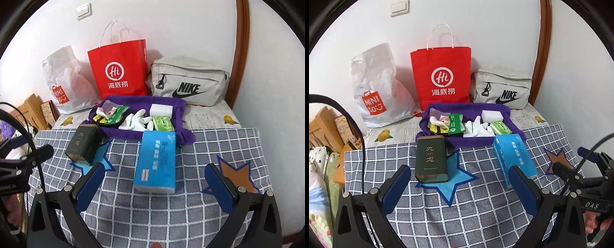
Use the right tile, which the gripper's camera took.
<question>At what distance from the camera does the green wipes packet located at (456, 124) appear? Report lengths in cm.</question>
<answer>39.8 cm</answer>
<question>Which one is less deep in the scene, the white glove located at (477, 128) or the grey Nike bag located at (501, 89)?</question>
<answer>the white glove</answer>
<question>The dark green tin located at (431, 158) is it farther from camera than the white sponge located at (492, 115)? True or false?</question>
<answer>false</answer>
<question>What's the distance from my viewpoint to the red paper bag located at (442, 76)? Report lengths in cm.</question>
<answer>41.3 cm</answer>
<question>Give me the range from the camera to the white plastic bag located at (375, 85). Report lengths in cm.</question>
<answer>29.5 cm</answer>
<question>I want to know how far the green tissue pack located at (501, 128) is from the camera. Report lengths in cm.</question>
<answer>40.0 cm</answer>
